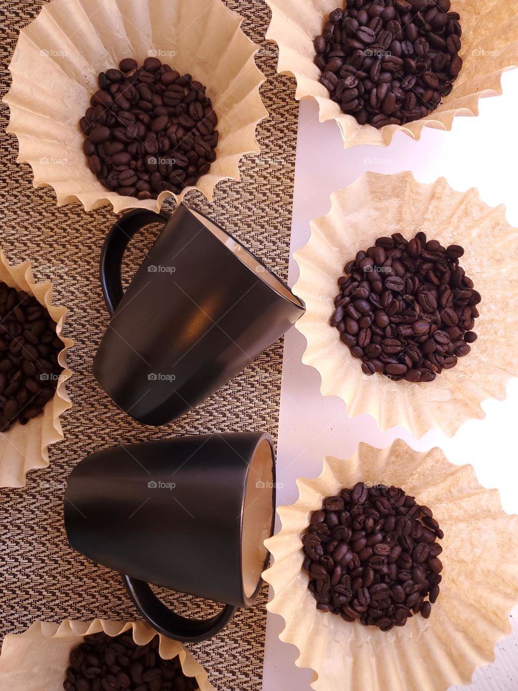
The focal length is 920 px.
**Question:** Measure the straight-line distance from the black coffee mug at (184,316) to the pile of coffee beans at (374,557). In metres, please. Round it.
**Answer:** 0.18 m

**Question:** the depth at the ceramic mug handle at (172,618) (metres)? Round it.
**Answer:** 0.49 m

**Question:** How far away from the viewer does the pile of coffee beans at (374,557) sit (metres)? Round it.
**Answer:** 0.51 m

**Question:** What's the camera depth reading for the mug rim at (243,498) (metres)? Round it.
**Answer:** 0.44 m

**Question:** how far away is the mug interior at (256,517) from the camera in this shot
In metres, please. Round it.
**Answer:** 0.50 m

**Question:** Is the black coffee mug at (184,316) nearer the camera than pixel (446,253), or is it the reverse?
**Answer:** the black coffee mug at (184,316)

